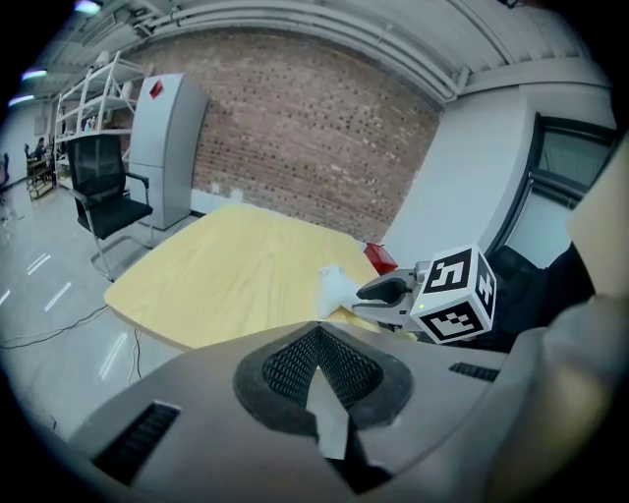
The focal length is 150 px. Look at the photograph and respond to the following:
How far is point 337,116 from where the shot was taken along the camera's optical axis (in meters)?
1.21

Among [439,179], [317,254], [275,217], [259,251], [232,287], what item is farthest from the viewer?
[439,179]

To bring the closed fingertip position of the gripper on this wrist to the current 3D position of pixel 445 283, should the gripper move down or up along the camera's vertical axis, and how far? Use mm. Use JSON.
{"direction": "up", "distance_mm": 21}

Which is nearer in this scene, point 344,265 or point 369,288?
point 369,288

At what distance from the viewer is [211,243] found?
0.30 metres

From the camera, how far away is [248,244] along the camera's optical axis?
352 millimetres

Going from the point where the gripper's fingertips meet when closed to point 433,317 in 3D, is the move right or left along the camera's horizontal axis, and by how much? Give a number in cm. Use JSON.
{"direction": "right", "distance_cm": 10.2}

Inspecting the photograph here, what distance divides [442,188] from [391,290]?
1.63 metres

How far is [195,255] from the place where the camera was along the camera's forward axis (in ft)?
0.81

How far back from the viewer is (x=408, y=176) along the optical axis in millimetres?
1548

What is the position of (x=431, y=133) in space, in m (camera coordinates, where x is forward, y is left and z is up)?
(1.258, -1.427, 1.434)

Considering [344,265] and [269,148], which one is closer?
[344,265]

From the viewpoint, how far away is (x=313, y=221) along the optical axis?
1.80 metres

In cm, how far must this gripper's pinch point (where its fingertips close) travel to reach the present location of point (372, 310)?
11.8

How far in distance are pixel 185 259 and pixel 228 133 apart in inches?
68.10

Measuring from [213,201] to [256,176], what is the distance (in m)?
0.64

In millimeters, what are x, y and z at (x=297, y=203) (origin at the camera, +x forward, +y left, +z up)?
(1672, 213, 531)

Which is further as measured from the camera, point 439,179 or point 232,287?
point 439,179

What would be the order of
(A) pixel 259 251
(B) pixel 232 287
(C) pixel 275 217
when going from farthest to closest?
(C) pixel 275 217 > (A) pixel 259 251 > (B) pixel 232 287

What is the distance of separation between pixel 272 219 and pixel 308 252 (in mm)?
224

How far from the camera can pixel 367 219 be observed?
1818mm

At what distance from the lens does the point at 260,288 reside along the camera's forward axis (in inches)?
9.90

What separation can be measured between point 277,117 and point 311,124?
34.9cm

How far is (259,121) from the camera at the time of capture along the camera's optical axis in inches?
46.68

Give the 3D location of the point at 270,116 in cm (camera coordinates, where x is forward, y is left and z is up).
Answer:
(117.3, 45.5, 135.3)

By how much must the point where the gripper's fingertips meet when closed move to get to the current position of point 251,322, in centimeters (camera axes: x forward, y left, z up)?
(8.0, 10.0, -5.1)

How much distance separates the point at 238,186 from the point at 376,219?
5.690ft
